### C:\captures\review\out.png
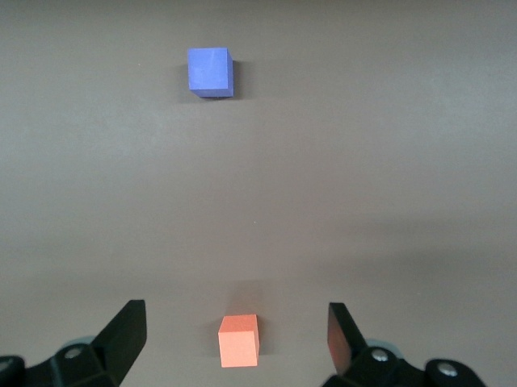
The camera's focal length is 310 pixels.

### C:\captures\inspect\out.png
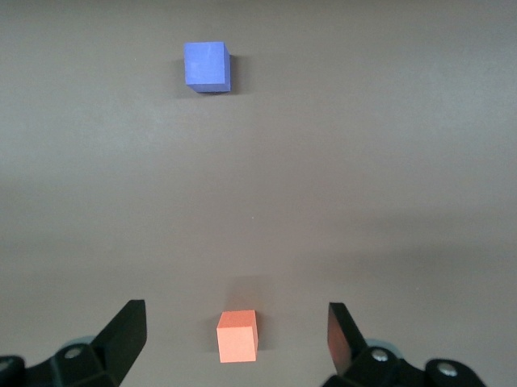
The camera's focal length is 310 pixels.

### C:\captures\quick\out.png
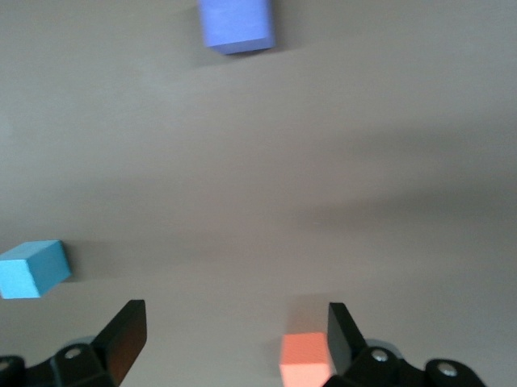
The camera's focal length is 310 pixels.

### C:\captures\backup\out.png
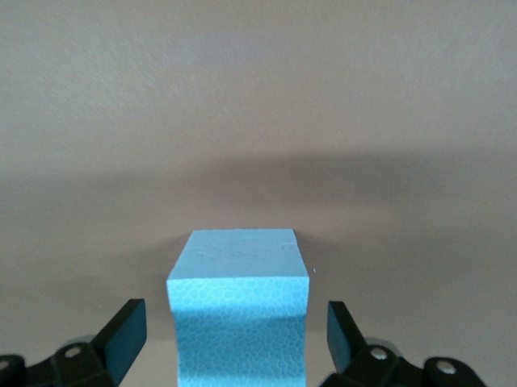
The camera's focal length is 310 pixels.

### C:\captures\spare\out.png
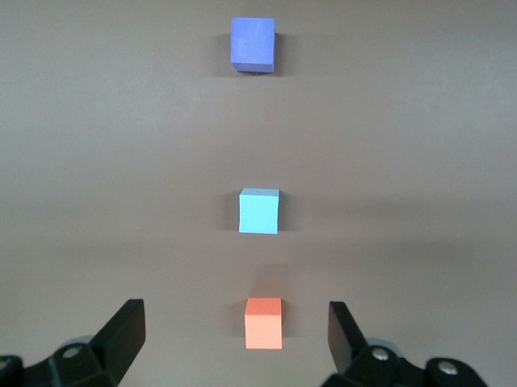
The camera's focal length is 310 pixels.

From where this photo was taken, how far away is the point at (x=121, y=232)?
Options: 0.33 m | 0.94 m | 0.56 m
0.56 m
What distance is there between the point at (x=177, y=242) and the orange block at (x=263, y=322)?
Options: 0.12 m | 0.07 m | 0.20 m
0.20 m
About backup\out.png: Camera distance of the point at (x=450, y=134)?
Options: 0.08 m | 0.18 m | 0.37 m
0.18 m
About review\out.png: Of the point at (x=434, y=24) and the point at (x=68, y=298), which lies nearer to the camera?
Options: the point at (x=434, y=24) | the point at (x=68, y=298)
the point at (x=434, y=24)
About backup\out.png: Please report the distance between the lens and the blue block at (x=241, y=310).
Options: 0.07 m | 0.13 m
0.13 m
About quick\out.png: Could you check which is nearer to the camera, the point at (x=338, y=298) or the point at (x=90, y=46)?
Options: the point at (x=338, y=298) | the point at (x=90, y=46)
the point at (x=90, y=46)
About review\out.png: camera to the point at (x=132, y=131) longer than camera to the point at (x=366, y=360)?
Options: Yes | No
Yes
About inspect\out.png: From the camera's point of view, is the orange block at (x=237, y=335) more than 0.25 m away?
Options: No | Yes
Yes
